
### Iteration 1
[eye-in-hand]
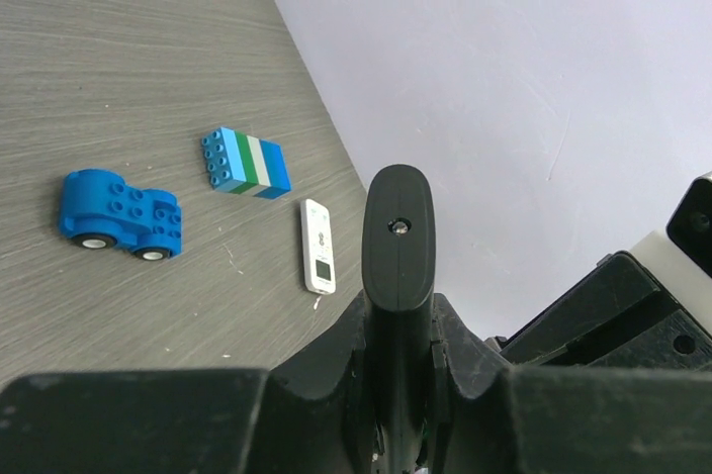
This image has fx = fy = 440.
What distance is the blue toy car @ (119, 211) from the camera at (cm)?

33.7


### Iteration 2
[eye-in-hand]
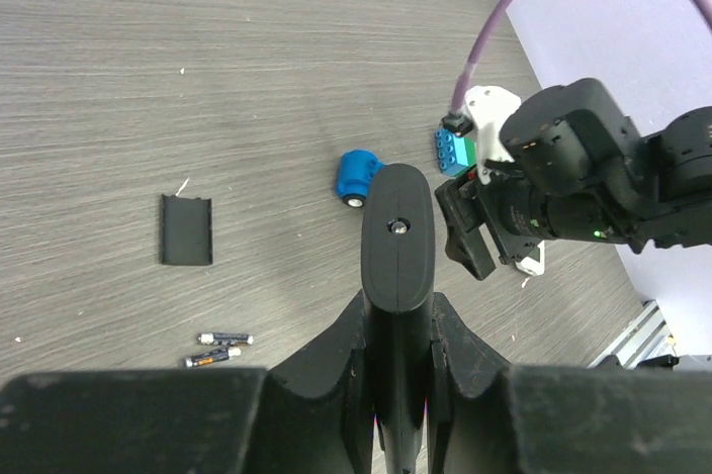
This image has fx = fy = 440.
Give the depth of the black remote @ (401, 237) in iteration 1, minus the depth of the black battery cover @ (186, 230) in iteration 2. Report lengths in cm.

-28.6

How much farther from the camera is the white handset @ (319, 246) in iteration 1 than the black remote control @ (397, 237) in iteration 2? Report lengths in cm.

50.6

